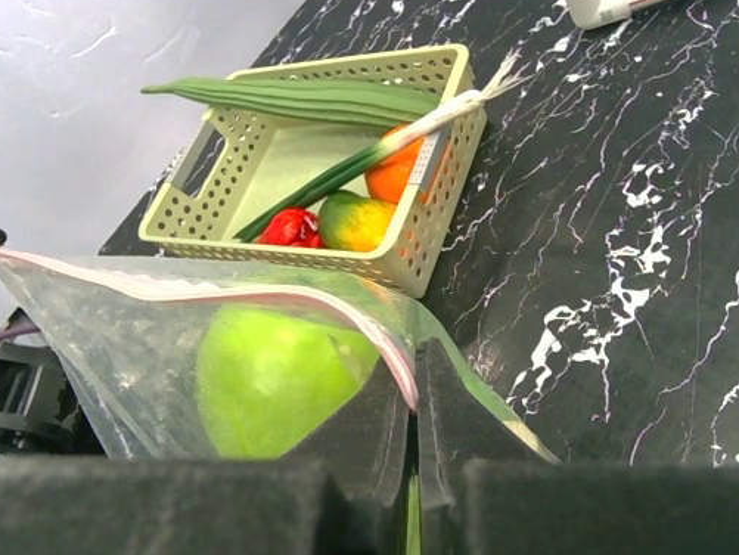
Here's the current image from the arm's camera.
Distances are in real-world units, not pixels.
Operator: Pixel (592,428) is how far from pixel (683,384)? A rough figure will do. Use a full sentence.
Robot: The actual distance between pixel (683,384) and pixel (592,428) is close to 63 millimetres.
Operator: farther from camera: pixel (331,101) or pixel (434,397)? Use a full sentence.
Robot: Of pixel (331,101) and pixel (434,397), the one with the larger depth is pixel (331,101).
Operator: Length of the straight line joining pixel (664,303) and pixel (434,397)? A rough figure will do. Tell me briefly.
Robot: Straight-line distance, pixel (664,303) to pixel (434,397): 358 millimetres.
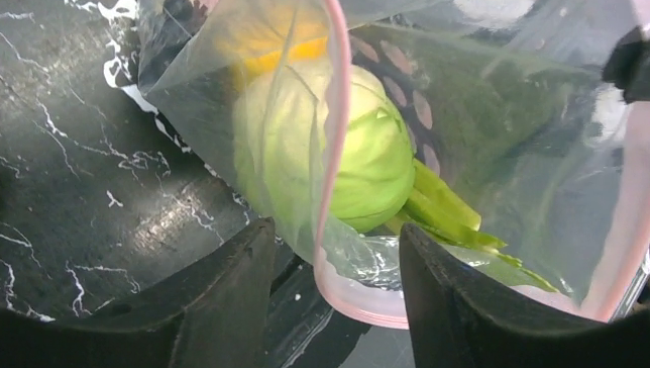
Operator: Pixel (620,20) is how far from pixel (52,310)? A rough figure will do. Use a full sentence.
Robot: The actual distance between pixel (52,310) and pixel (620,20) is close to 386 millimetres.
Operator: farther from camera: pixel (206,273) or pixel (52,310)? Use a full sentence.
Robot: Of pixel (206,273) and pixel (52,310), the one with the larger depth is pixel (52,310).
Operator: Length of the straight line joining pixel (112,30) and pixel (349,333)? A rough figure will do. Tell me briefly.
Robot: Straight-line distance, pixel (112,30) to pixel (349,333): 363 millimetres.
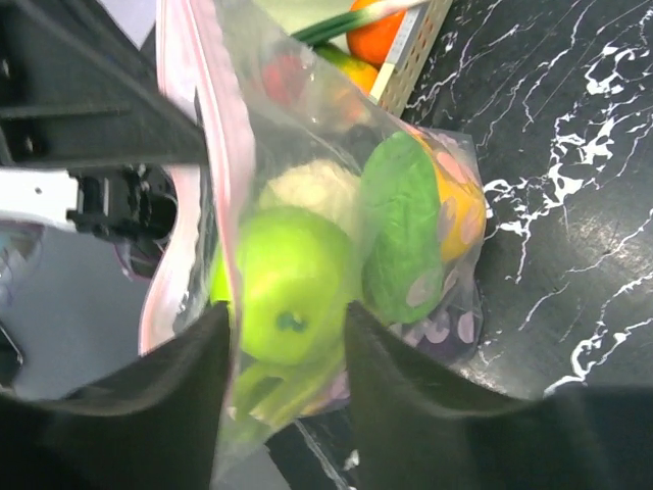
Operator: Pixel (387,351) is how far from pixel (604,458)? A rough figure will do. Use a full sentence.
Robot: The actual distance between pixel (604,458) and pixel (387,351) is close to 67 millimetres.
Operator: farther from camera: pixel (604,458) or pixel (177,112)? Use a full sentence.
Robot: Of pixel (604,458) and pixel (177,112), the one with the larger depth is pixel (177,112).
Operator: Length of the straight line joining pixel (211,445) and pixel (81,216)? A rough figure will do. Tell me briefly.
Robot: Straight-line distance, pixel (211,445) to pixel (81,216): 419 millimetres.
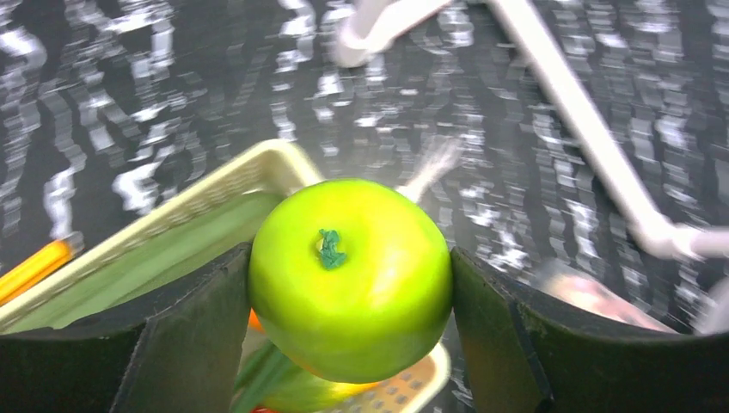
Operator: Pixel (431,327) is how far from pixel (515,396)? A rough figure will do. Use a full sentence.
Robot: The actual distance between pixel (515,396) and pixel (431,327) is close to 37 millimetres.
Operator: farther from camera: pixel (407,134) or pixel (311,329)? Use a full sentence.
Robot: Of pixel (407,134) and pixel (311,329), the one with the larger depth is pixel (407,134).
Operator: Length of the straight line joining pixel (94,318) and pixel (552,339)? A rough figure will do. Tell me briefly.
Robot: Straight-line distance, pixel (94,318) to pixel (552,339): 92 millimetres.
